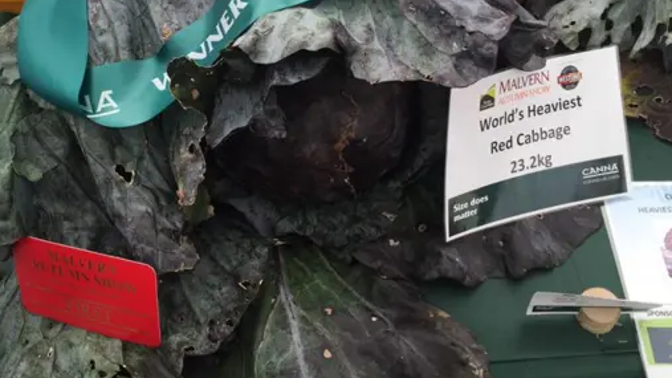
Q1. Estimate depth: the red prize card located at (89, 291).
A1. About 1.28 m.

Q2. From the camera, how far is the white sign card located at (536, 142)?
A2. Roughly 1.34 m.

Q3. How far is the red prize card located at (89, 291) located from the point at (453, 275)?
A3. About 0.43 m.

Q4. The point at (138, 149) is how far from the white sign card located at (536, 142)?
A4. Somewhere around 0.46 m.

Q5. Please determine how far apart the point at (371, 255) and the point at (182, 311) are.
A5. roughly 0.23 m

